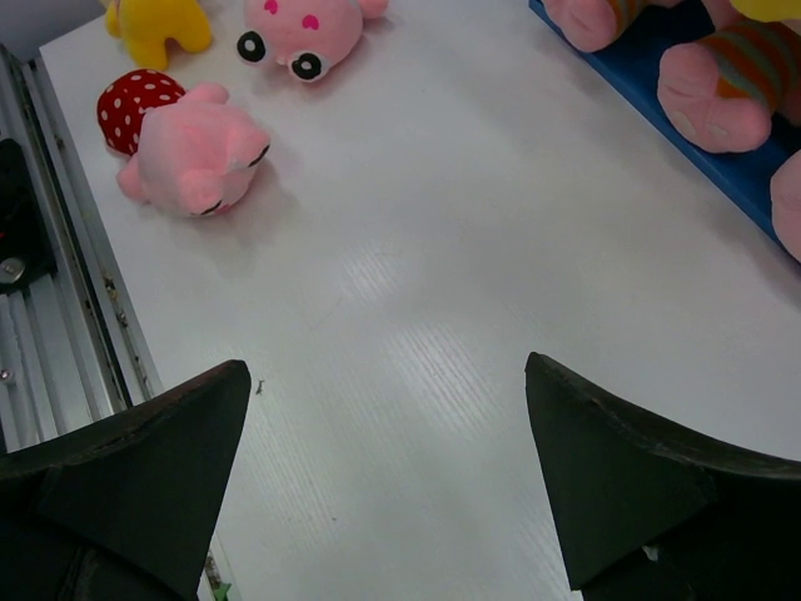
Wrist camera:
The lateral shift required before the jaws line up with the plush seen at column 307, row 36 is 8cm left.
Depth-wise, along the approach, the plush seen at column 307, row 36 lies in front of the fingers by 42cm.
